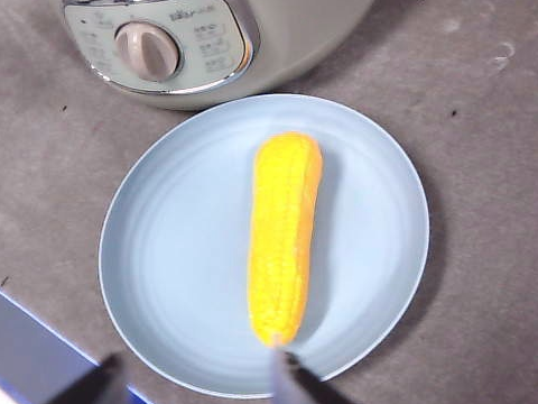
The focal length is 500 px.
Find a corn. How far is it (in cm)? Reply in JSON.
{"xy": [288, 159], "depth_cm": 29.9}
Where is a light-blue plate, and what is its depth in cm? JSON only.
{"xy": [176, 227], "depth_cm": 34.8}
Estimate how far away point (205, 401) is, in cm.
29.9
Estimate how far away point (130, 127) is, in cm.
40.2
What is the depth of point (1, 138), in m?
0.440
